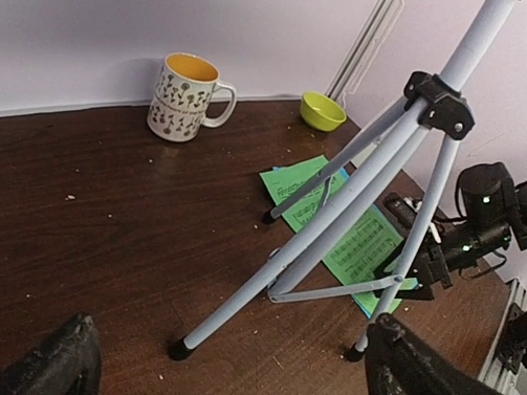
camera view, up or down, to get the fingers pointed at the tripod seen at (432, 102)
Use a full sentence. To face the tripod seen at (432, 102) head-on, the arm should shift in its camera frame up.
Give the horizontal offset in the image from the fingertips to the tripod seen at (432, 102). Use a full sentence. The sideways correction needed to align the end effector with the tripod seen at (432, 102) is 5.0 inches to the right.
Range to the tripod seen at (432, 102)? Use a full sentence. The estimated depth of the tripod seen at (432, 102) from the camera is 7.9 inches.
